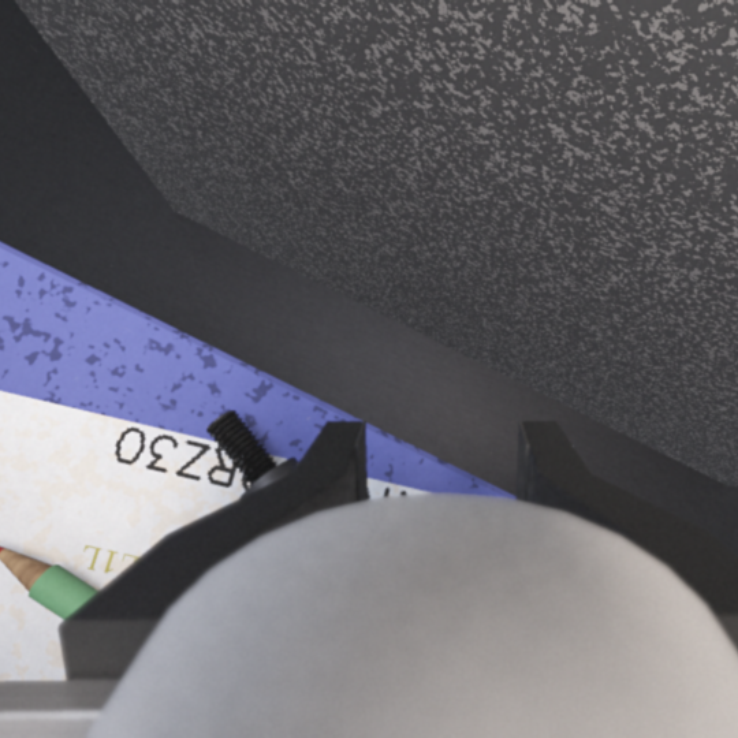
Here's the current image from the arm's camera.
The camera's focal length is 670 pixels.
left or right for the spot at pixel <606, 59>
right

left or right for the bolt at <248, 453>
left

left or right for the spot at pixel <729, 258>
right

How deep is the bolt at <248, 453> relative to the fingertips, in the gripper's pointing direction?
6.2 cm

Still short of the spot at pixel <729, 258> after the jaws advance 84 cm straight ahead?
no

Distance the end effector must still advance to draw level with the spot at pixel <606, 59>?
26.7 cm

